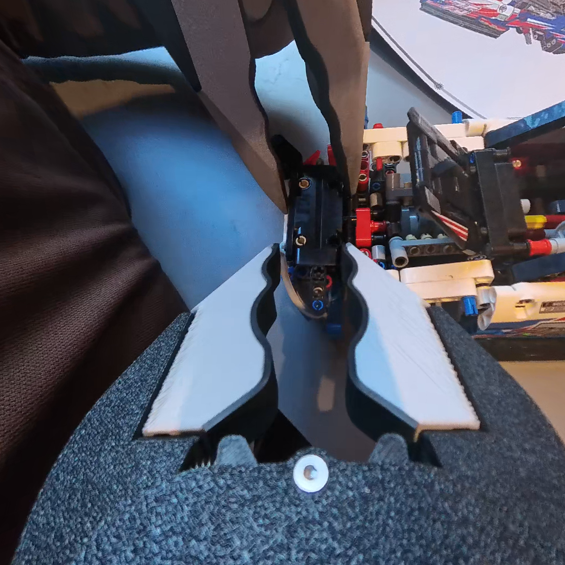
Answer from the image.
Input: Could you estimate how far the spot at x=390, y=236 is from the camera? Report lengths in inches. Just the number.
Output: 5.9
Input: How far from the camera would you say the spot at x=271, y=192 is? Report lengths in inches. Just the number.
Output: 6.0
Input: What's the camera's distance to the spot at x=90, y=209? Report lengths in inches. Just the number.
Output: 7.1
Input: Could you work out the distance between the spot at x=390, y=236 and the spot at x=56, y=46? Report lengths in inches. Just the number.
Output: 11.4
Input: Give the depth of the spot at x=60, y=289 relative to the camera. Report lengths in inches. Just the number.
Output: 5.8
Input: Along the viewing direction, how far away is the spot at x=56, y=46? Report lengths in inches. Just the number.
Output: 9.8
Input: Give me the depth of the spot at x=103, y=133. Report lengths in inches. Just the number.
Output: 10.3
